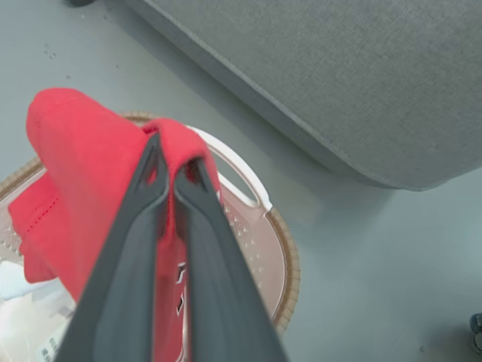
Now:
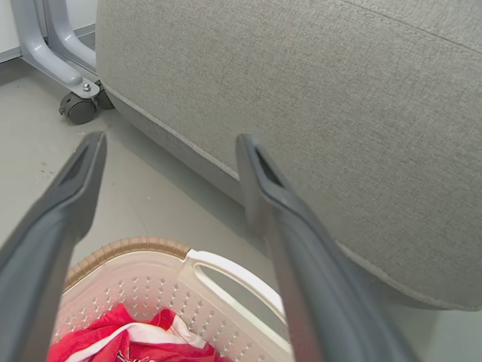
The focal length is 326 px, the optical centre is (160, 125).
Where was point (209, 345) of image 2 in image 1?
hidden
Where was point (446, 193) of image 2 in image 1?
[410, 87]
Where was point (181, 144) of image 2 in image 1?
[178, 30]
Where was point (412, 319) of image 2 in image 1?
[367, 196]
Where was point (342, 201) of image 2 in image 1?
[318, 91]
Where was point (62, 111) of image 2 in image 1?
out of view
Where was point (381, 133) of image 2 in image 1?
[363, 27]
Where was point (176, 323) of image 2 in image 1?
hidden
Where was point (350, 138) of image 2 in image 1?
[334, 30]
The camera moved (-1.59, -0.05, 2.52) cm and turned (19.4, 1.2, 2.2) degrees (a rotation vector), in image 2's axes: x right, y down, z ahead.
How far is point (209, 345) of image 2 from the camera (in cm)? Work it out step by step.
In image 1: hidden, so can't triangulate
Depth ≈ 30.3 cm
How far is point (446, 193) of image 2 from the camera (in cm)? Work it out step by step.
In image 1: (410, 87)
Lens distortion: too large to triangulate
Depth ≈ 24.1 cm
